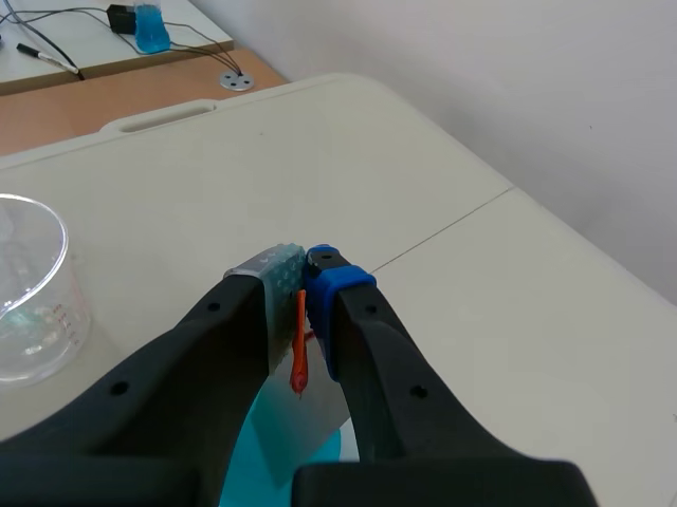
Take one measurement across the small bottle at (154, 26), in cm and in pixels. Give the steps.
Actual size ≈ 5.4 cm
Edges: (136, 27), (164, 26)
Size in pixels = √((164 - 136)² + (27 - 26)²) = 28 px
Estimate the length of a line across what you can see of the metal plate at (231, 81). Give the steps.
Actual size ≈ 7.5 cm
Edges: (219, 78), (254, 84)
Size in pixels = √((254 - 219)² + (84 - 78)²) = 36 px
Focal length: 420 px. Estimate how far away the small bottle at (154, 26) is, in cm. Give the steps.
Distance = focal length × actual size / size in pixels = 420 × 5.4 / 28 = 81.0 cm
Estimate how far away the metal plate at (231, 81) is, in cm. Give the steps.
Distance = focal length × actual size / size in pixels = 420 × 7.5 / 36 = 87.5 cm
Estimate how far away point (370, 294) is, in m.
0.100
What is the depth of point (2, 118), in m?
0.689
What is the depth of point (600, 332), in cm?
35.1
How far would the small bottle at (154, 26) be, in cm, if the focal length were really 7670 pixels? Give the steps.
Distance = focal length × actual size / size in pixels = 7670 × 5.4 / 28 = 1479.2 cm
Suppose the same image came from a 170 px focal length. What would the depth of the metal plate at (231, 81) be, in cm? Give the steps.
Distance = focal length × actual size / size in pixels = 170 × 7.5 / 36 = 35.4 cm
